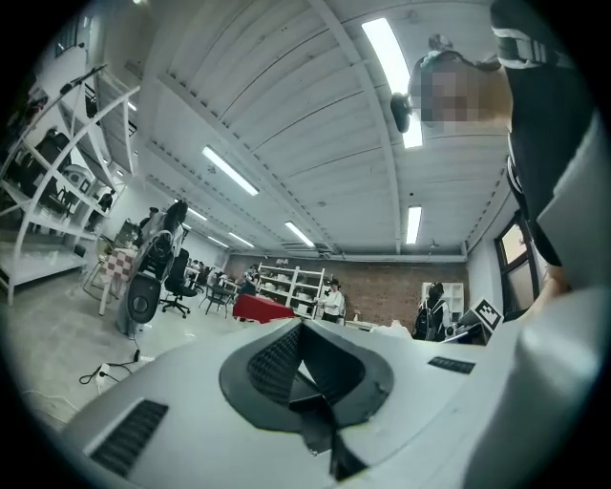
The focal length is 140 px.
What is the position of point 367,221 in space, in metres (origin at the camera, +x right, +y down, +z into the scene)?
(1.381, -0.461, 3.104)

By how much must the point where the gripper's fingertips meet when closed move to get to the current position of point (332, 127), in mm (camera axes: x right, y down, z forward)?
(329, -1500, 1423)

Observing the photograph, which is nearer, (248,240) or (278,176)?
(278,176)

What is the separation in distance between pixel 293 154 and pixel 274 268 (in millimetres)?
3975

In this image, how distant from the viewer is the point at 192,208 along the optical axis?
4049 millimetres

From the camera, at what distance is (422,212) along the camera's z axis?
2328 mm

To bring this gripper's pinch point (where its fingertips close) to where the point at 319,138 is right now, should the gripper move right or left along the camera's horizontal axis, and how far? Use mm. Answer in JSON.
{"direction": "right", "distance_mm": 172}

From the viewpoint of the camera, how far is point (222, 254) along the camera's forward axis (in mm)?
5934

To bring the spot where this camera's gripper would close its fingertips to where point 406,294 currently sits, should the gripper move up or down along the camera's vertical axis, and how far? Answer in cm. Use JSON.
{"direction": "down", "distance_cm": 138.6}

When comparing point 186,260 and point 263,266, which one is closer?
point 186,260

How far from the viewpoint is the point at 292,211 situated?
11.090ft

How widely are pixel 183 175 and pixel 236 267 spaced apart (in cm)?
404.2

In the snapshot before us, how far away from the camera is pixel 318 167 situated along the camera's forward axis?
218.3 centimetres

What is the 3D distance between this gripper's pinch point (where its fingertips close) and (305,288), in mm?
4662

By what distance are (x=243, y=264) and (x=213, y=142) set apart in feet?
15.25

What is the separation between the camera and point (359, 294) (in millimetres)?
4001

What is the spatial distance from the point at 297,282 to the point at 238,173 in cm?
370.7

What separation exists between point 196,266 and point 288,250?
3841 millimetres

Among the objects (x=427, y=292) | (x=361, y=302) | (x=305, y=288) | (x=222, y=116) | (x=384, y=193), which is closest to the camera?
(x=222, y=116)

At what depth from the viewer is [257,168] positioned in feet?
7.41

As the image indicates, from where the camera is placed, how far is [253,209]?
388.7 centimetres

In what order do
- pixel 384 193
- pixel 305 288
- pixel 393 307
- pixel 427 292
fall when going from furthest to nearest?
pixel 305 288 → pixel 393 307 → pixel 427 292 → pixel 384 193

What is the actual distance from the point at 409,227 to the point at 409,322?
2.53 meters

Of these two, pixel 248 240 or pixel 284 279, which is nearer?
pixel 284 279

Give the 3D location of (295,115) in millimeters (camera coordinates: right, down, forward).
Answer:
(-134, -1604, 1479)

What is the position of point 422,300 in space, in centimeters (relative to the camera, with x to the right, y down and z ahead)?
(291.0, 148.0, 288.1)

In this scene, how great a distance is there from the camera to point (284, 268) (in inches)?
195.42
